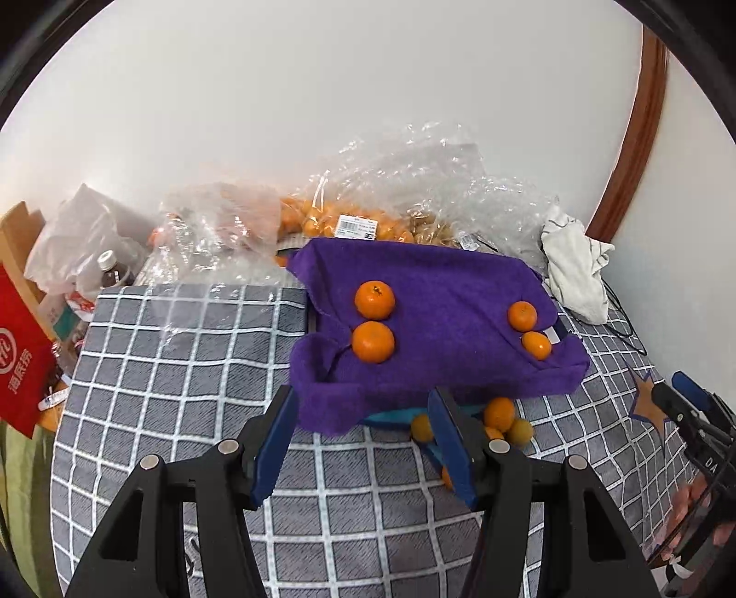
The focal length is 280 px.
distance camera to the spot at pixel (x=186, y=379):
23 cm.
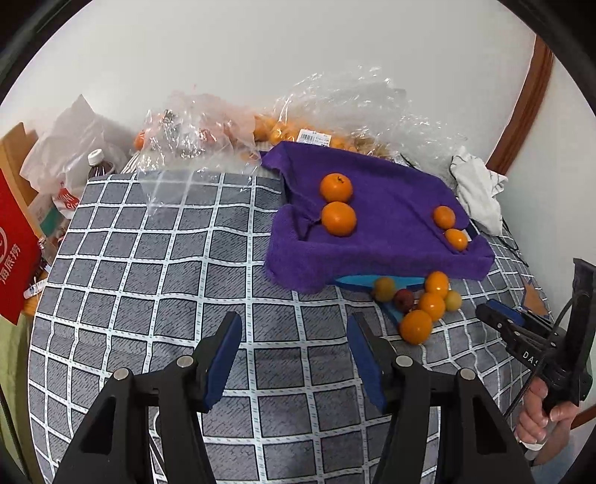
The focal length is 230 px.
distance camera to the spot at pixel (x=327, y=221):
24 cm.
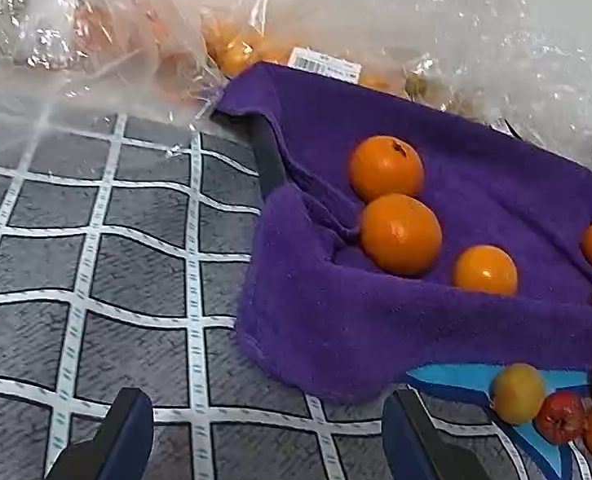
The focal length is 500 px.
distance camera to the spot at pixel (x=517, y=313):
20 cm.
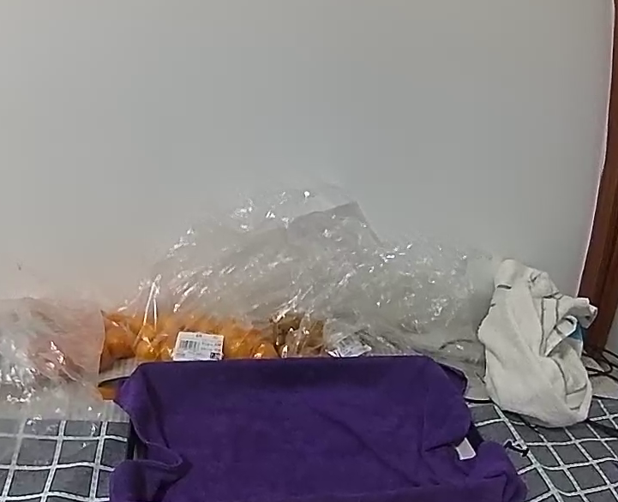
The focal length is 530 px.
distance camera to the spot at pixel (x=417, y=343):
66 cm.
